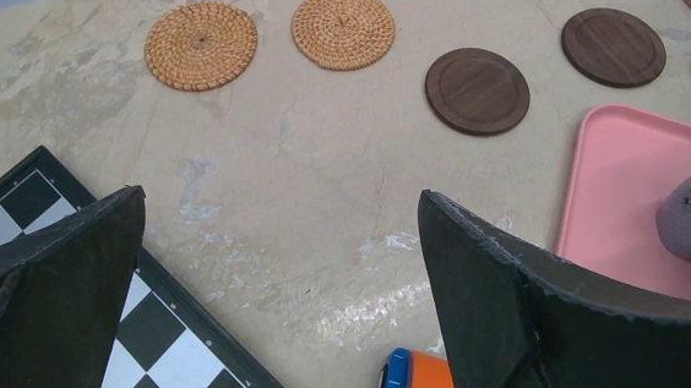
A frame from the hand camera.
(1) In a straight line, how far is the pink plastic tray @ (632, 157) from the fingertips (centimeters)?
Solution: approx 36.3 cm
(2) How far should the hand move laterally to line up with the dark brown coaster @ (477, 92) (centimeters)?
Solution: Maybe 15.8 cm right.
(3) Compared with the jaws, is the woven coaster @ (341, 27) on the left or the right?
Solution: The woven coaster @ (341, 27)? right.
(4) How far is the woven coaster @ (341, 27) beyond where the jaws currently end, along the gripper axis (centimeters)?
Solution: About 29.3 cm, forward only.
